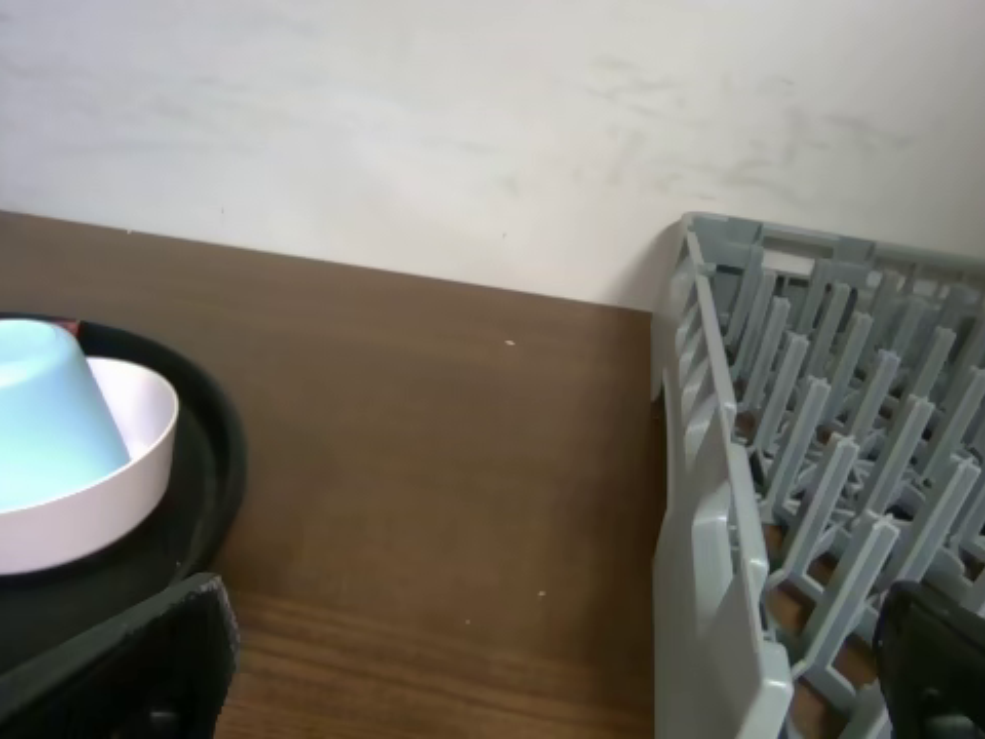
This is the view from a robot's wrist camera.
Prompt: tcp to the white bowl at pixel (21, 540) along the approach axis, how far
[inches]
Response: 5.4

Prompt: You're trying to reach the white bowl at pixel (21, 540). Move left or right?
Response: left

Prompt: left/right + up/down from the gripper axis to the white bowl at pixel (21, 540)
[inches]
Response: 8.2 to the left and 4.0 down

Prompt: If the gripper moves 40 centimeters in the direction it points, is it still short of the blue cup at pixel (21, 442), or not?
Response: No.

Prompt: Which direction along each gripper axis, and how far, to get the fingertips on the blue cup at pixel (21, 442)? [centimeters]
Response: 20.7 to the left, 6.3 down and 15.0 forward

